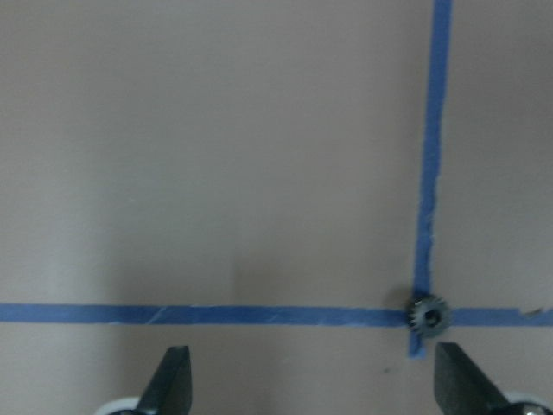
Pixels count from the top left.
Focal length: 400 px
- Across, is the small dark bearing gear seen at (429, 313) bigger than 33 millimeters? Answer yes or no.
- No
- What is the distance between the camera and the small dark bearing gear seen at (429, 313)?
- The depth is 0.211 meters.
